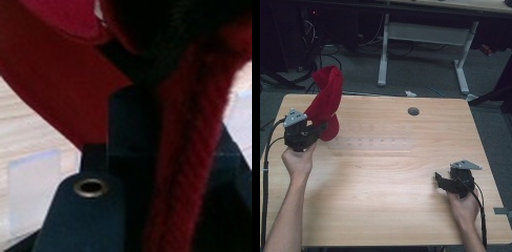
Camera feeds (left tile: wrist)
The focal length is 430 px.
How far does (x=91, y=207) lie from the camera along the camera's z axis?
0.070 m

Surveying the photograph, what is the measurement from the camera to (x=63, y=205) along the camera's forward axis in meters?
0.070

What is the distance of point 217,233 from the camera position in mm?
85

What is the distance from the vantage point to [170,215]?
7.5cm
